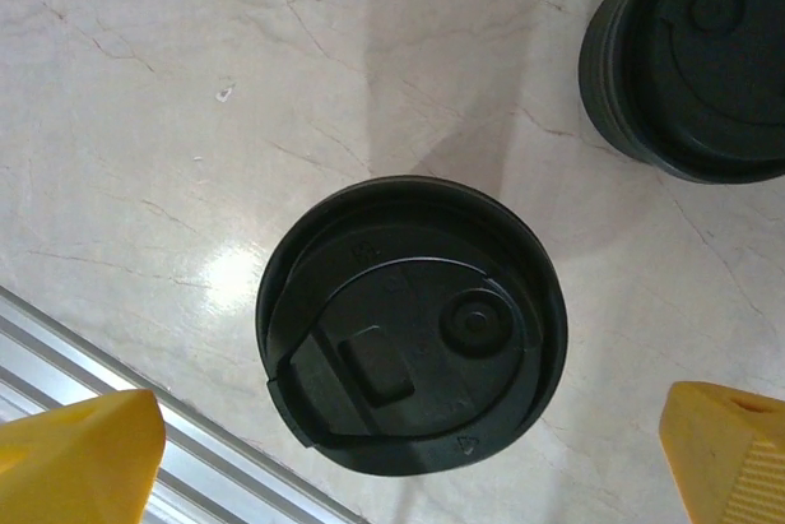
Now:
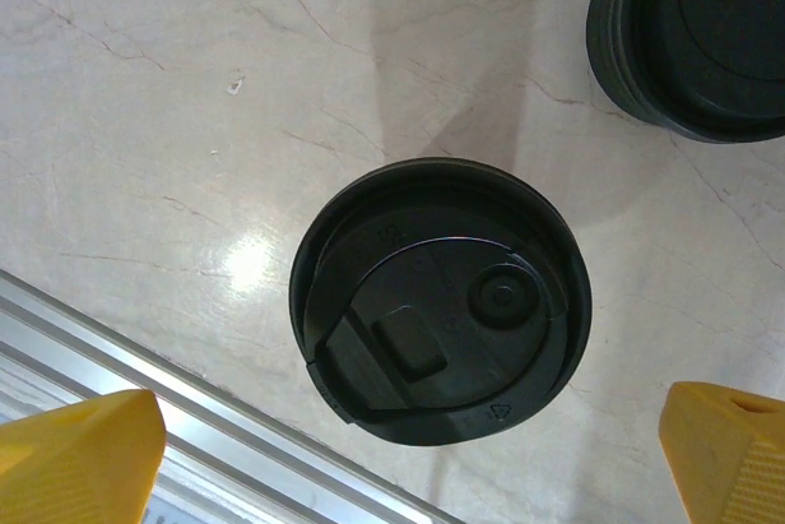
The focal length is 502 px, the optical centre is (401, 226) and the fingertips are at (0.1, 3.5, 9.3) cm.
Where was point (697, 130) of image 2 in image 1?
[684, 169]
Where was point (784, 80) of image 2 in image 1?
[771, 125]
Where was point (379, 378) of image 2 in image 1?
[342, 400]
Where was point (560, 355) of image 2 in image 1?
[532, 388]
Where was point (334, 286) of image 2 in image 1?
[302, 300]
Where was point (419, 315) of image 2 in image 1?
[388, 336]
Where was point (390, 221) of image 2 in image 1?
[365, 237]
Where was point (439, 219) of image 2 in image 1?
[415, 239]
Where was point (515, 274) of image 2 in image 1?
[490, 301]
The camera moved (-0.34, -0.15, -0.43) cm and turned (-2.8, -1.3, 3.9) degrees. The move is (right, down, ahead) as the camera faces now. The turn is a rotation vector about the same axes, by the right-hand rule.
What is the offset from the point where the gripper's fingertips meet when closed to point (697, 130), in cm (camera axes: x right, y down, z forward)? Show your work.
Same point in image 1: (684, 169)
Lens distortion: small
With the camera's turn undone = (684, 169) rotated by (2.8, 1.3, -3.9) degrees = (696, 123)
Shift in y = 123 - 130 = -7 px, too small to triangulate
Estimated depth ≈ 17.5 cm
Right of the camera = (x - centre x) · depth / focal length = (697 - 401) · 17.5 / 502 = 10.3 cm
Down from the camera = (y - centre y) · depth / focal length = (130 - 226) · 17.5 / 502 = -3.3 cm
Offset = (right, down, depth) - fingertips = (10.3, -3.3, 17.5) - (0.1, 3.5, 9.3) = (10.2, -6.8, 8.2) cm
Between the fingers? no
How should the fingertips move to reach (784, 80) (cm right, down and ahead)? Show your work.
Same point in image 1: (771, 125)
Lens distortion: small
With the camera's turn undone = (771, 125) rotated by (2.8, 1.3, -3.9) degrees = (785, 71)
Shift in y = 71 - 80 = -9 px, too small to triangulate
Estimated depth ≈ 15.8 cm
Right of the camera = (x - centre x) · depth / focal length = (784 - 401) · 15.8 / 502 = 12.1 cm
Down from the camera = (y - centre y) · depth / focal length = (80 - 226) · 15.8 / 502 = -4.6 cm
Offset = (right, down, depth) - fingertips = (12.1, -4.6, 15.8) - (0.1, 3.5, 9.3) = (12.0, -8.1, 6.5) cm
Between the fingers? no
